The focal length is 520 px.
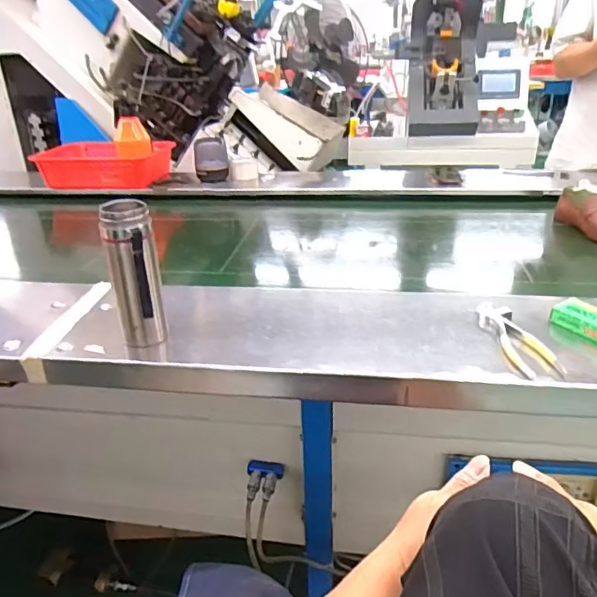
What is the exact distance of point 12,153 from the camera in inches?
80.71

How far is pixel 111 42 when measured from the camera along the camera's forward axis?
1.847 meters

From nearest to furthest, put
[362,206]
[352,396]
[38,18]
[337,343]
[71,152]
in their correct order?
[337,343] < [352,396] < [71,152] < [38,18] < [362,206]

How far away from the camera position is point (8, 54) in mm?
1916

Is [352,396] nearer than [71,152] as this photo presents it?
Yes

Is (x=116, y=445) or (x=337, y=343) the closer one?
(x=337, y=343)

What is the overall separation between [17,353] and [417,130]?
1.958m

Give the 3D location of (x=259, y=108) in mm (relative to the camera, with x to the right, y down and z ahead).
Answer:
(-146, -719, 1953)

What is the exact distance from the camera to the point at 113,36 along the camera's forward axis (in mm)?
1847

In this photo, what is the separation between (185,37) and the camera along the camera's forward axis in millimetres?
1751

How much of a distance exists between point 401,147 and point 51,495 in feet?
6.255

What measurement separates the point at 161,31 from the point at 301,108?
0.570m

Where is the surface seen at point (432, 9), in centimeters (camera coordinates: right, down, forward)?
(59.8, -128.9, 230.9)

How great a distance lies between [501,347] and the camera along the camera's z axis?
712mm

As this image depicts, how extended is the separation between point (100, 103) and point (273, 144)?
2.149ft

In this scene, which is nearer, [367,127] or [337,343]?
[337,343]

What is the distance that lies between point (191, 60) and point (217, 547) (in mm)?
1564

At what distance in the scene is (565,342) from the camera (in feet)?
2.483

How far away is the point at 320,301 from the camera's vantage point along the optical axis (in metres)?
0.839

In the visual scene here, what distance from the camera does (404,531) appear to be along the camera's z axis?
43.1 cm

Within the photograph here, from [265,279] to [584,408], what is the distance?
1856 mm

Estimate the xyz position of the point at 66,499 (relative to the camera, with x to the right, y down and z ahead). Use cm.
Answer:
(-51.7, 44.7, 115.2)

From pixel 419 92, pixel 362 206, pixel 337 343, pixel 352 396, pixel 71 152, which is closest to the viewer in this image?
pixel 337 343
